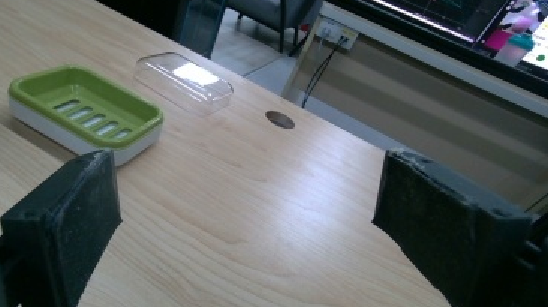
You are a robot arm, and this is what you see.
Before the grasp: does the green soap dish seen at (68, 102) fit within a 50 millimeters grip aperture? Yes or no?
no
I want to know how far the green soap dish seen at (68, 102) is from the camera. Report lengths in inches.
13.5 inches from the camera.
